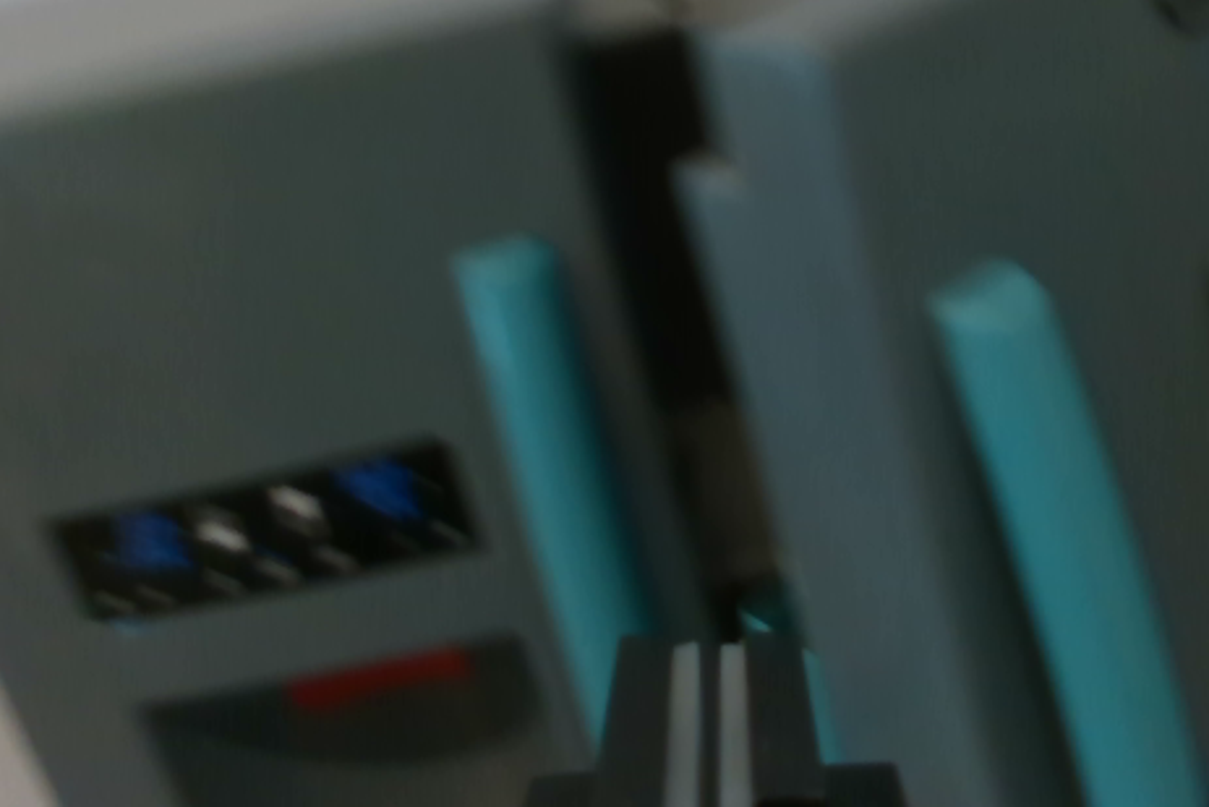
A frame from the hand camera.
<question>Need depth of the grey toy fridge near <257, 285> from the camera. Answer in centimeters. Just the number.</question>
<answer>30.0</answer>
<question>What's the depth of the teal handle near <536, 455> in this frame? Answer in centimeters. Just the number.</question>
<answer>30.1</answer>
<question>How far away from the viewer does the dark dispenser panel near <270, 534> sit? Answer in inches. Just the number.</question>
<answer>12.5</answer>
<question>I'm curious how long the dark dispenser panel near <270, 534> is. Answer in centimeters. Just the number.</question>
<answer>7.9</answer>
